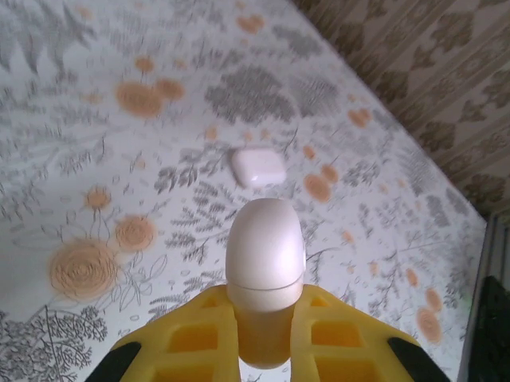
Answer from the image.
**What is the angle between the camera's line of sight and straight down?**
45°.

